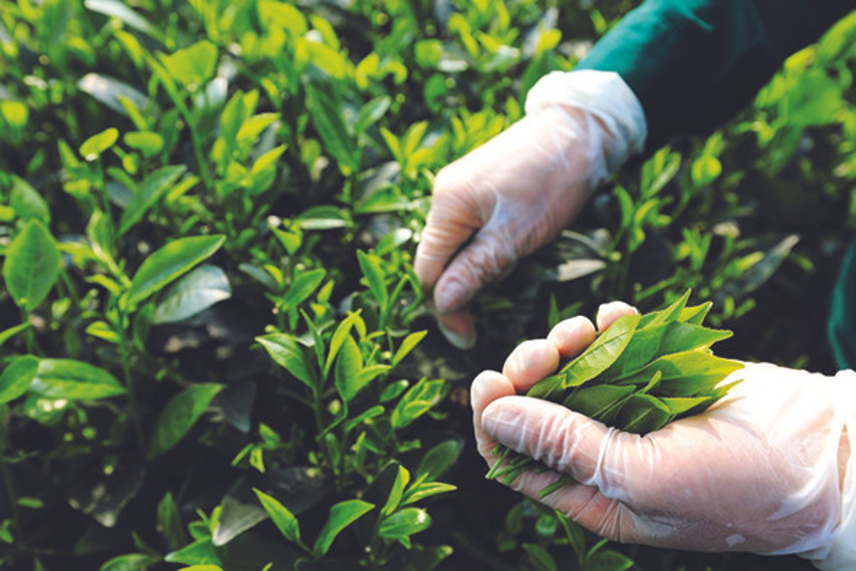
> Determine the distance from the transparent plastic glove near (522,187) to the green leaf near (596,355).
Estimated: 164 mm.
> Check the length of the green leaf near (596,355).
I'd say 51 mm.
